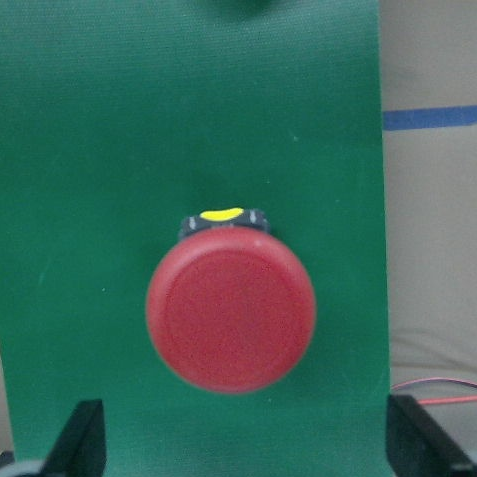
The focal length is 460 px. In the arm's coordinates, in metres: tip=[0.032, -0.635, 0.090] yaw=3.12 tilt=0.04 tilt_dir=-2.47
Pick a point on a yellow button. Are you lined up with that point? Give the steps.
Yellow button: pixel (224, 214)
Where the gripper would land: (237, 387)
Gap right in the image ≈ -0.004 m
Gap up in the image ≈ 0.067 m
Image right, in the arm's axes = (cos(yaw), sin(yaw)) = (cos(3.12), sin(3.12)) = (-1.000, 0.022)
Image up, in the arm's axes = (-sin(yaw), cos(yaw)) = (-0.022, -1.000)
Move = gap right × image right + gap up × image up = -0.004 × (-1.000, 0.022) + 0.067 × (-0.022, -1.000) = (0.003, -0.067) m
Goal = tip + move = (0.032, -0.635) + (0.003, -0.067) = (0.035, -0.702) m
Distance to move = √(0.003² + (-0.067)²) = 0.067 m
Lined up (within 0.02 m)? 0.067 ≥ 0.02, so no
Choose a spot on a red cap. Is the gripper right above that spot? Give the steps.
Red cap: pixel (232, 314)
Where the gripper would land: (237, 387)
Gap right in the image ≈ -0.004 m
Gap up in the image ≈ 0.037 m
Image right, in the arm's axes = (cos(yaw), sin(yaw)) = (cos(3.12), sin(3.12)) = (-1.000, 0.022)
Image up, in the arm's axes = (-sin(yaw), cos(yaw)) = (-0.022, -1.000)
Move = gap right × image right + gap up × image up = -0.004 × (-1.000, 0.022) + 0.037 × (-0.022, -1.000) = (0.003, -0.037) m
Goal = tip + move = (0.032, -0.635) + (0.003, -0.037) = (0.035, -0.672) m
Distance to move = √(0.003² + (-0.037)²) = 0.037 m
Lined up (within 0.02 m)? 0.037 ≥ 0.02, so no
